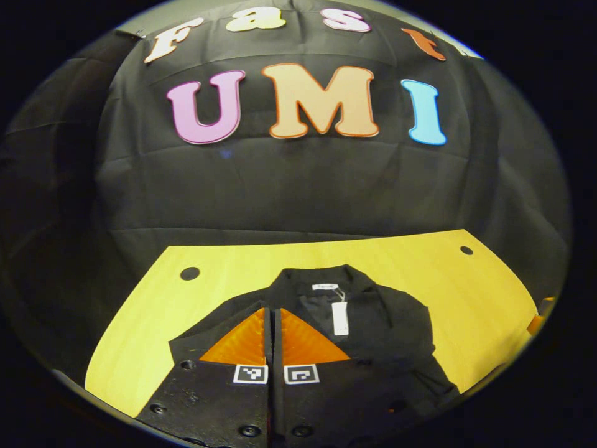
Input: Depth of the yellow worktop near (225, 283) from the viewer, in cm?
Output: 40.5 cm
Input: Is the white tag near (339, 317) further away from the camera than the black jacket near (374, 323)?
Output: yes
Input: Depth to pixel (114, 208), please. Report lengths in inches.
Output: 23.1 in
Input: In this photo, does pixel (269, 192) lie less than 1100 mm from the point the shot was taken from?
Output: yes
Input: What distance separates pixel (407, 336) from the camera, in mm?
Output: 226 mm
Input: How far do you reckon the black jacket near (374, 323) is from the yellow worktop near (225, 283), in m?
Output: 0.325 m
